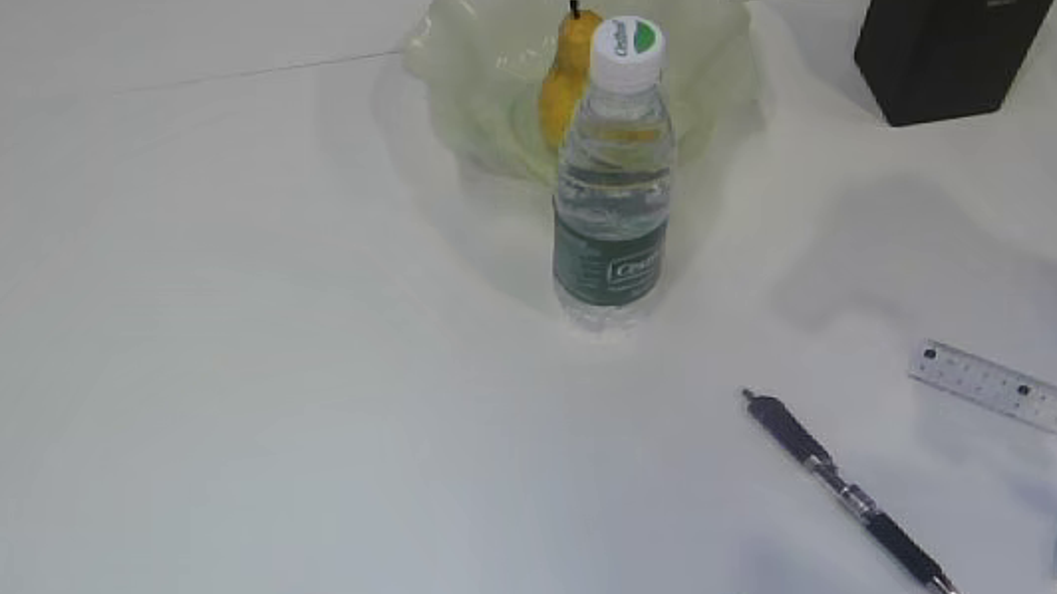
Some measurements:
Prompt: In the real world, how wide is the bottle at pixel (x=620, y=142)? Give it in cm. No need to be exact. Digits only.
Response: 5

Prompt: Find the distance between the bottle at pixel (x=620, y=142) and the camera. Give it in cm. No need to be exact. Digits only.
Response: 45

